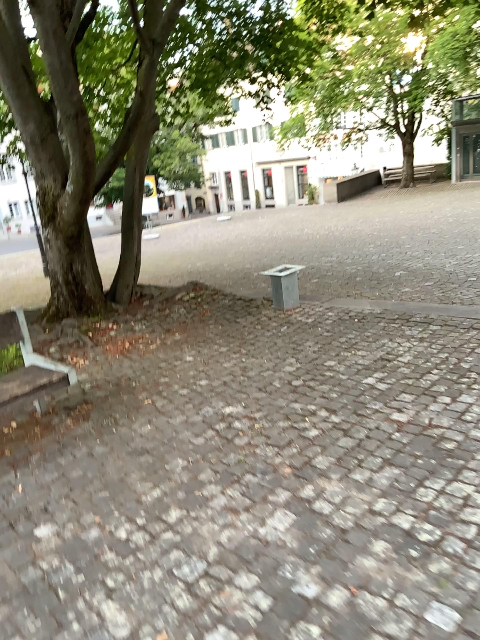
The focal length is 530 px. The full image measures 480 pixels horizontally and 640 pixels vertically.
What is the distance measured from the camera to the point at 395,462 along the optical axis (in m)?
2.53

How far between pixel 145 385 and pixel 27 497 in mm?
1387

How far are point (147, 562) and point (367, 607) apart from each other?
2.81ft

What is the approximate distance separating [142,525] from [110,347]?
2.77 meters

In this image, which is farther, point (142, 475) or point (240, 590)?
point (142, 475)

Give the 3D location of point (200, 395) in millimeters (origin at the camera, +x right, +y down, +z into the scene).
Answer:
(-280, 525, 3639)

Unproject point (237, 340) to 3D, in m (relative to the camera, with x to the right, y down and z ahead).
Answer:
(-0.03, 0.19, 4.69)

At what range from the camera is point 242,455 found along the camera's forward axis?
279 centimetres

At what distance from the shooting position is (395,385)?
338cm

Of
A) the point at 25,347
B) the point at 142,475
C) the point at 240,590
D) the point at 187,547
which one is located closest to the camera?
the point at 240,590

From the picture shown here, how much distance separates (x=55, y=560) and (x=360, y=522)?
4.12 ft

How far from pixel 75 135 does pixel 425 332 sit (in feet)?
10.9

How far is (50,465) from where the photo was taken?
2.94m

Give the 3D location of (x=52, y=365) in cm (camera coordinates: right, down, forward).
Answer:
(-114, 28, 321)

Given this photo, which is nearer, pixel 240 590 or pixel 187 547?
pixel 240 590

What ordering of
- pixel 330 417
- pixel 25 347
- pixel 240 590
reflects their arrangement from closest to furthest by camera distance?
pixel 240 590 < pixel 330 417 < pixel 25 347

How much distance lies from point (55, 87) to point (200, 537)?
3781 mm

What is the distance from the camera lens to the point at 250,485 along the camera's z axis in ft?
8.25

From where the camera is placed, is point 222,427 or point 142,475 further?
point 222,427

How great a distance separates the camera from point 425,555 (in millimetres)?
1953

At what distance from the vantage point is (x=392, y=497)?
89.9 inches

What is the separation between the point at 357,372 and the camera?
12.0 ft

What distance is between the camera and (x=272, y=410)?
3270 mm
